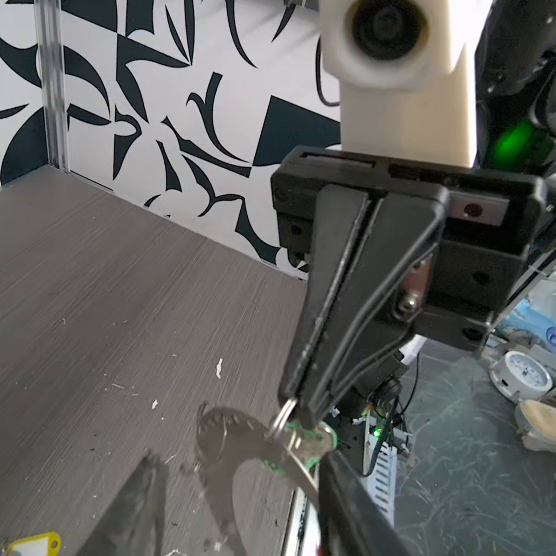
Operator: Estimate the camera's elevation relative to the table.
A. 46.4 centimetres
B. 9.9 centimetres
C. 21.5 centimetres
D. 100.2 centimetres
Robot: A
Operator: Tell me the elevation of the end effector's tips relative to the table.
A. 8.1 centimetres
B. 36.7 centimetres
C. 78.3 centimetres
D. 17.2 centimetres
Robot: B
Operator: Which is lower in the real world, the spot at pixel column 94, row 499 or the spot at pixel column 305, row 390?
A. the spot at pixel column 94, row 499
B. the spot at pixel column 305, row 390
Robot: A
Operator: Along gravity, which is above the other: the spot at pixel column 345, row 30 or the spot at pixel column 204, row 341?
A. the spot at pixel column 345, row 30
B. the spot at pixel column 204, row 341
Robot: A
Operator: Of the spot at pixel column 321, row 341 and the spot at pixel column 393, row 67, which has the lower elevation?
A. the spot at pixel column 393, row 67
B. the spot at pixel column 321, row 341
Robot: B
